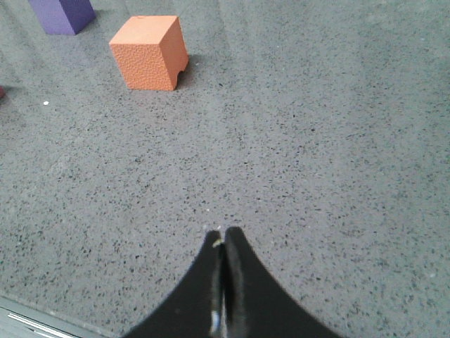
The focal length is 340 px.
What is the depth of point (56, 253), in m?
0.263
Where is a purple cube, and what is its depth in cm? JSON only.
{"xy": [60, 17], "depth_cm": 53.2}
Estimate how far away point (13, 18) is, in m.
0.662
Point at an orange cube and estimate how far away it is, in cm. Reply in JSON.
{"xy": [148, 47], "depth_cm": 35.4}
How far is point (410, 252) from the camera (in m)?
0.215
